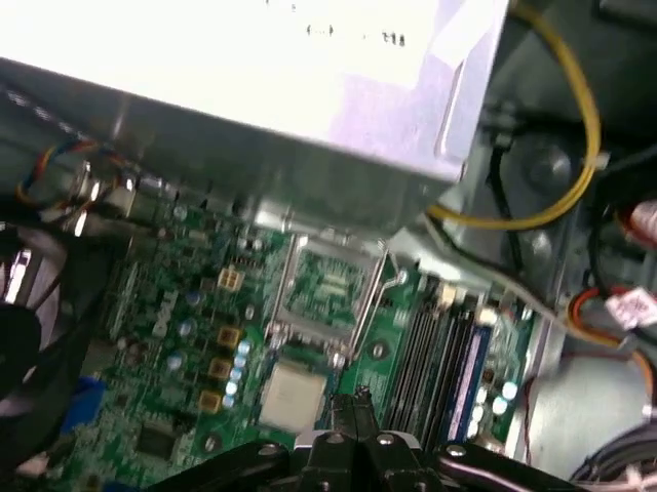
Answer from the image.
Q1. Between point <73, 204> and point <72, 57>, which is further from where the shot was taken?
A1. point <73, 204>

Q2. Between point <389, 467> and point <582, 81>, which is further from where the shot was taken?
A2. point <582, 81>

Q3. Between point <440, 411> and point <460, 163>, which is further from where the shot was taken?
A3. point <440, 411>

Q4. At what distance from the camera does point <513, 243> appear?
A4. around 24.0 cm

